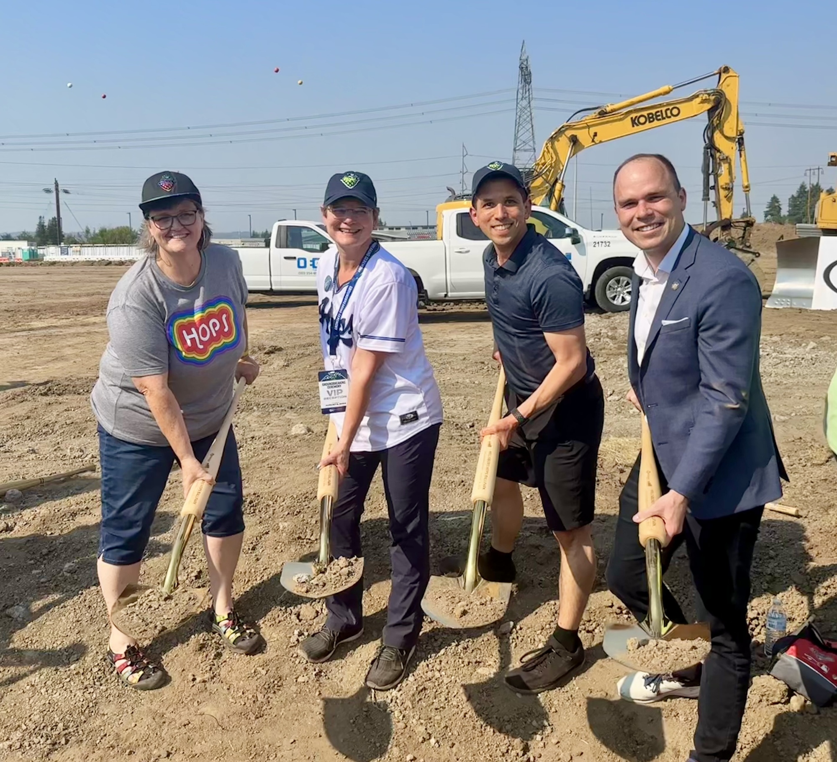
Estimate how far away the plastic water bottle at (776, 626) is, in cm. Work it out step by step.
Edge pixels: (775, 597), (770, 656)
Actual span ≈ 25.6 cm
Apparent span = √((775 - 770)² + (656 - 597)²) = 59 px
Focal length ≈ 710 px
Depth = focal length · actual span / apparent span = 710 · 25.6 / 59 = 308.1 cm
